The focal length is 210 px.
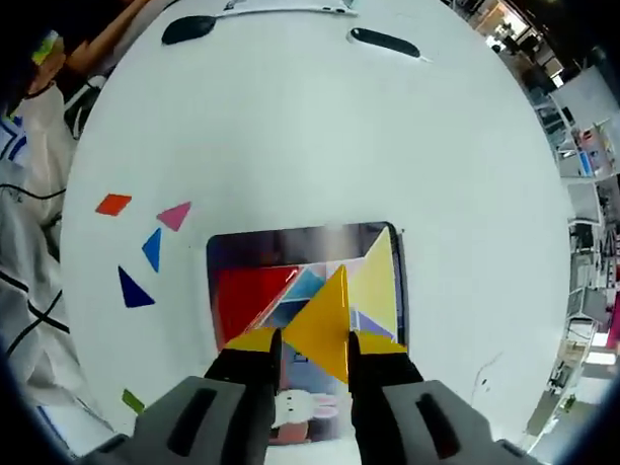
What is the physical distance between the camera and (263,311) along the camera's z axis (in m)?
0.144

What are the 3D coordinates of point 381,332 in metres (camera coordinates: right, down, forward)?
(0.057, 0.081, 0.151)

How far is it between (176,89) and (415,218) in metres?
0.310

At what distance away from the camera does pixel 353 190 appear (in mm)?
185

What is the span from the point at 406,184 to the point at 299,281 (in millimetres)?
139

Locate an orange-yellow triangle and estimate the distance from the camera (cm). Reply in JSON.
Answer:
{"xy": [326, 321], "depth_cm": 12.6}

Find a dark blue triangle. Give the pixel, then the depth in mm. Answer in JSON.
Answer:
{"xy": [134, 289], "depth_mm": 149}

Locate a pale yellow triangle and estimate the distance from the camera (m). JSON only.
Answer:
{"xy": [378, 282], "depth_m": 0.157}

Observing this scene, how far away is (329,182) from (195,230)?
0.408 ft

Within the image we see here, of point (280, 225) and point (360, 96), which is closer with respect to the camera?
point (280, 225)

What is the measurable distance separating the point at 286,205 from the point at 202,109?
14.3 centimetres

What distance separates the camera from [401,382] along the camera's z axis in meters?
0.056

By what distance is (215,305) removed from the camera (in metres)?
0.139

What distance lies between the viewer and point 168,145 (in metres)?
0.170

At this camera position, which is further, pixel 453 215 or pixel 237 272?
pixel 453 215

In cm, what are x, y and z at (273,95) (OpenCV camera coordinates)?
(-3.9, -14.3, 18.9)

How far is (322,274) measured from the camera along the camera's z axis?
0.504ft

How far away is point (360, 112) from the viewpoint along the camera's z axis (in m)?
0.198

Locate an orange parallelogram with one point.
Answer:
(112,204)

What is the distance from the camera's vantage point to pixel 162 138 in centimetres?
16.9

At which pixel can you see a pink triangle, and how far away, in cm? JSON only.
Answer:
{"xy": [174, 214], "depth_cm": 16.3}

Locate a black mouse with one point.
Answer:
(188, 29)
